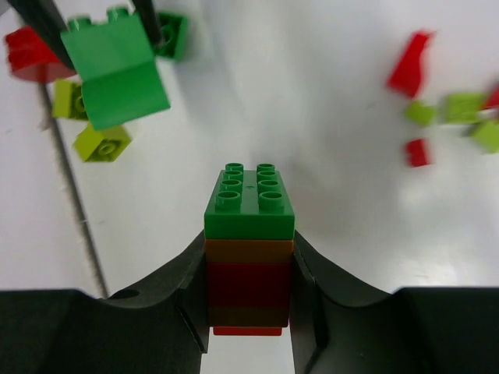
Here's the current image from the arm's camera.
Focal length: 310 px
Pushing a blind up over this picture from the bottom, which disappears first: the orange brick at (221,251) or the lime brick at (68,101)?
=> The orange brick.
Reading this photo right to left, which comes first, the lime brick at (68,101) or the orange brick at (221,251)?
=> The orange brick.
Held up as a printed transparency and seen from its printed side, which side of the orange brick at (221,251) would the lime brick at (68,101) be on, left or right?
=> Left.
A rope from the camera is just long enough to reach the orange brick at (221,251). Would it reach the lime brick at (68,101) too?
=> No.
